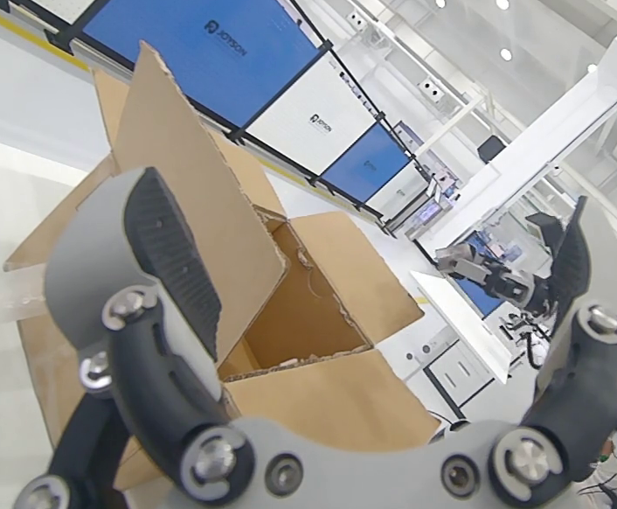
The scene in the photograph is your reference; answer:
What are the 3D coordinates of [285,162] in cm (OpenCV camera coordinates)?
(-23.0, -90.9, 412.0)

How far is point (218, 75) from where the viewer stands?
2.938 meters

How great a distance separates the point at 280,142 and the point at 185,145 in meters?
3.718

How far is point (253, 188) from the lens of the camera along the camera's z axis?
0.614 meters

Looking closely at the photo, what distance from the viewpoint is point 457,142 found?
259.03 inches

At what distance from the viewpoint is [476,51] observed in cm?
637.9

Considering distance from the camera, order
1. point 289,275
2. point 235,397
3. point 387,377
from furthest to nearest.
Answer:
point 289,275
point 387,377
point 235,397

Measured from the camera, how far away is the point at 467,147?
6.519 metres

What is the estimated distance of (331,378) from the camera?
41.7 centimetres

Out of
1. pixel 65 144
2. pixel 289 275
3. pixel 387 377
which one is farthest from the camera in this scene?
pixel 65 144

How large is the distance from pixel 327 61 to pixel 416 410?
11.017 ft

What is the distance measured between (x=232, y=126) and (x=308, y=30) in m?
0.995

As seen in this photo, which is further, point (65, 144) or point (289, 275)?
point (65, 144)

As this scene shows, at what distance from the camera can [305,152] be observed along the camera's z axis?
4.206 metres

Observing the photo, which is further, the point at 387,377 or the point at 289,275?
the point at 289,275

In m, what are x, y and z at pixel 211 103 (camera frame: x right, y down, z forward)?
(-0.737, -1.126, 3.111)

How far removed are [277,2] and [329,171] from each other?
87.43 inches

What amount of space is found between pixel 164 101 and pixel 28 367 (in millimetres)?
257

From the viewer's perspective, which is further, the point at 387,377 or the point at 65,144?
the point at 65,144

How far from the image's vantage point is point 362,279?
0.646 metres

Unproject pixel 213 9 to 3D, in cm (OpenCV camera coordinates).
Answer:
(-61.4, -152.6, 248.9)

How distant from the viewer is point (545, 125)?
4866 mm

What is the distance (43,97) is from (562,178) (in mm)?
7100
